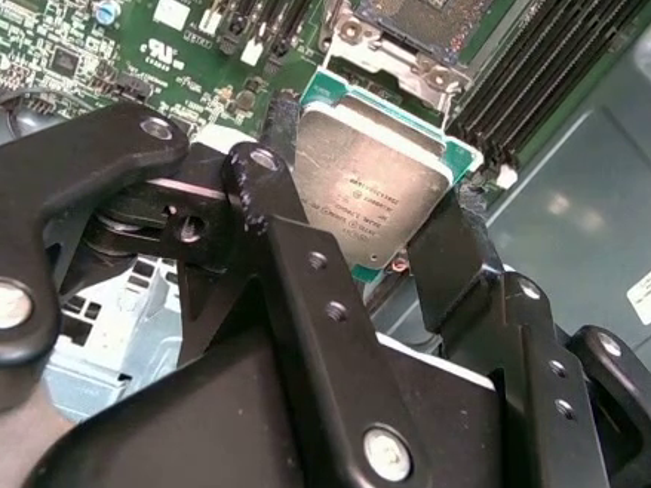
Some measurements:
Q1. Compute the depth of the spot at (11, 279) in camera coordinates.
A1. 6.6 centimeters

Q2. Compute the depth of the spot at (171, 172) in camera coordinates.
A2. 10.5 centimeters

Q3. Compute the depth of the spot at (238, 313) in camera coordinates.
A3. 9.5 centimeters

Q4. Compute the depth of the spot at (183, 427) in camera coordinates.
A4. 6.4 centimeters

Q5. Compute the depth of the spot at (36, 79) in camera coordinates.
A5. 27.1 centimeters

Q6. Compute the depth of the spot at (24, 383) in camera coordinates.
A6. 6.3 centimeters

